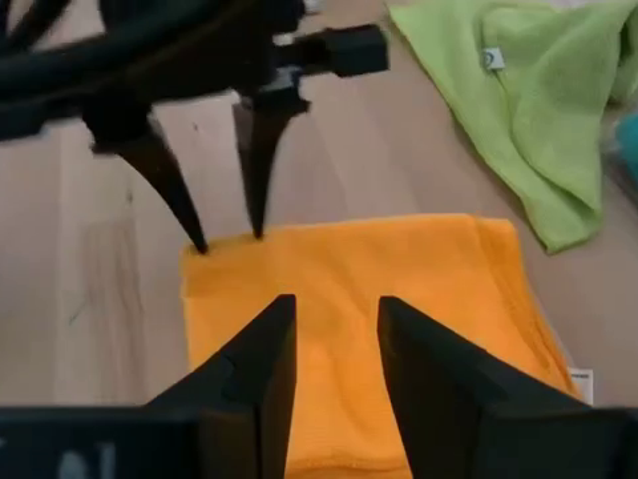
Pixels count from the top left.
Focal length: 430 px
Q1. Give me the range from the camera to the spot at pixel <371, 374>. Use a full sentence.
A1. The camera is separated from the spot at pixel <371, 374> by 0.226 m.

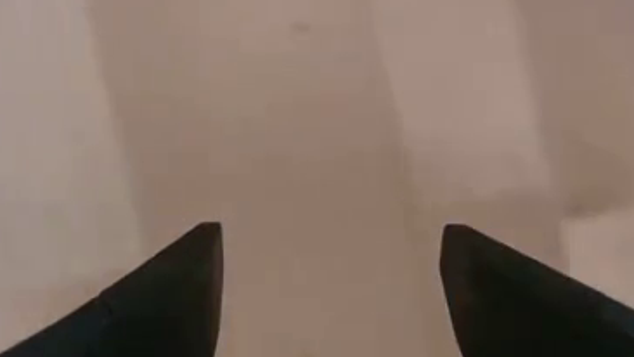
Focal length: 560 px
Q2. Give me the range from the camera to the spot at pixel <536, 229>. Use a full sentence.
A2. The camera is separated from the spot at pixel <536, 229> by 0.203 m.

